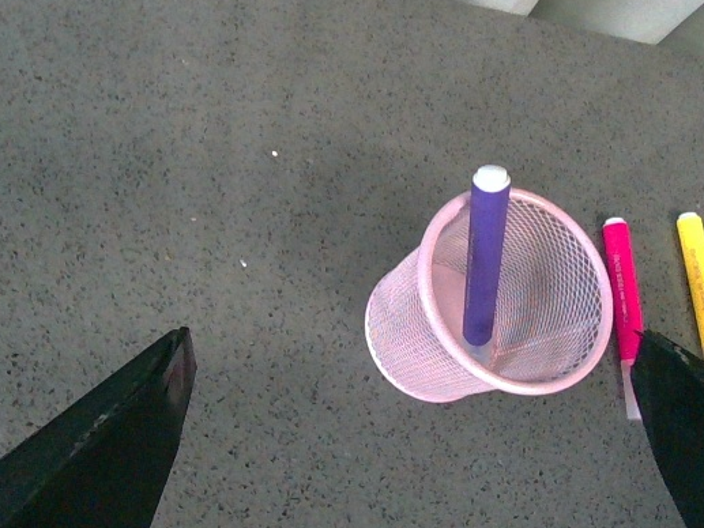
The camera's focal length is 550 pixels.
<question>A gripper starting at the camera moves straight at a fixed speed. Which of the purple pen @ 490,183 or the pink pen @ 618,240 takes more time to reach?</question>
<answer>the pink pen</answer>
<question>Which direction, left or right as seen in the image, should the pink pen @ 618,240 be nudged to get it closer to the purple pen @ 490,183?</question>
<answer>left</answer>
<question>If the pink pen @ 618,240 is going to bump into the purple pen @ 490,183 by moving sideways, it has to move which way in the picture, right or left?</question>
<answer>left</answer>
